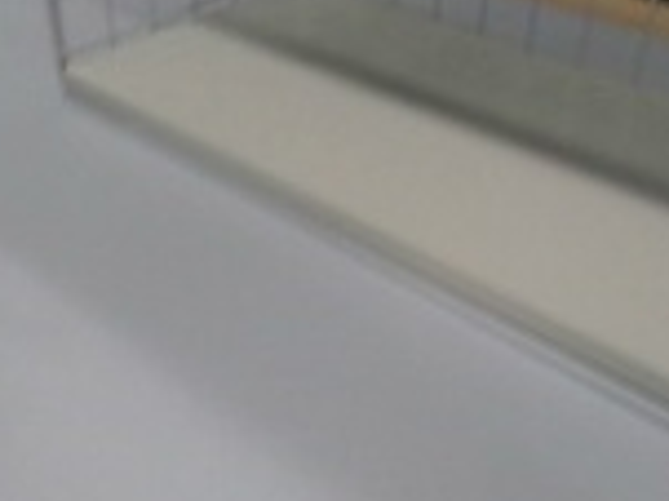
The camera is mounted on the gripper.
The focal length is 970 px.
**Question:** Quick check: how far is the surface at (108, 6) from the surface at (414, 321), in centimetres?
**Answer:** 29.7 centimetres

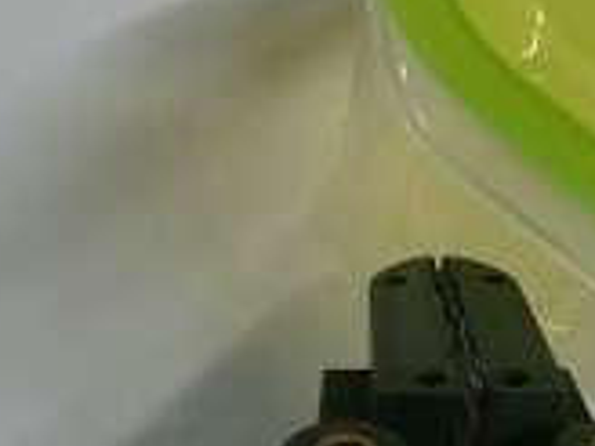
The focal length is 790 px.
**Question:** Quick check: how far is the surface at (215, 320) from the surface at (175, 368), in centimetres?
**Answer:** 1.0 centimetres

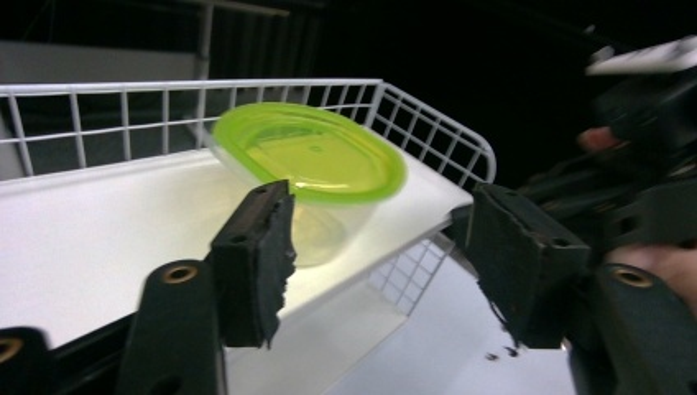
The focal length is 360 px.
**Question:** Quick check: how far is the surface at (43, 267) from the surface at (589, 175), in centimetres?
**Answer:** 28.1 centimetres

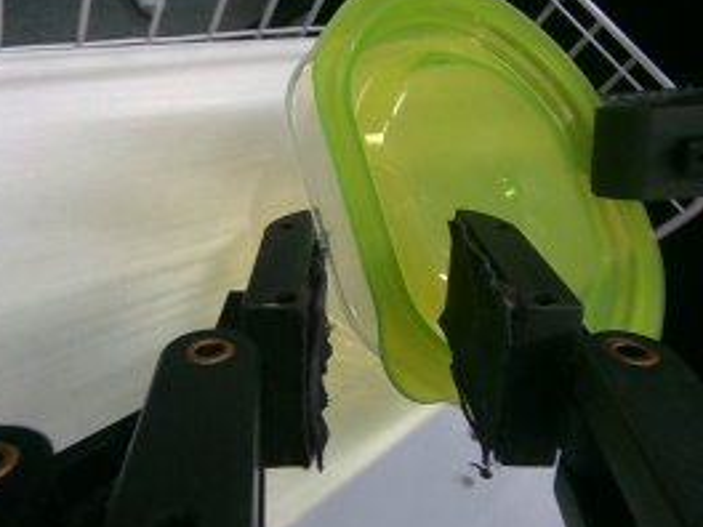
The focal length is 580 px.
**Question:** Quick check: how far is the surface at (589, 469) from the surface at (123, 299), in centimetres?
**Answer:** 31.3 centimetres

